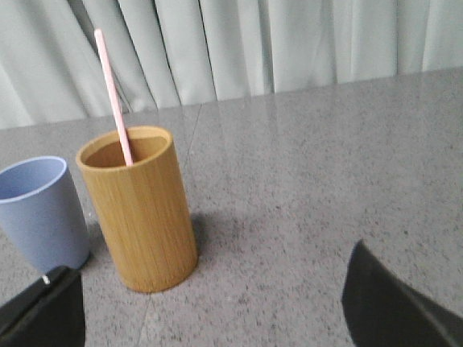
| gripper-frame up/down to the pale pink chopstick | Up: 6.9cm. |
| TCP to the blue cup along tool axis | 21.6cm. |
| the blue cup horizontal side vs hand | Left. |
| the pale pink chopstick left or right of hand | Left. |
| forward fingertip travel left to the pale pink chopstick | 26.3cm. |
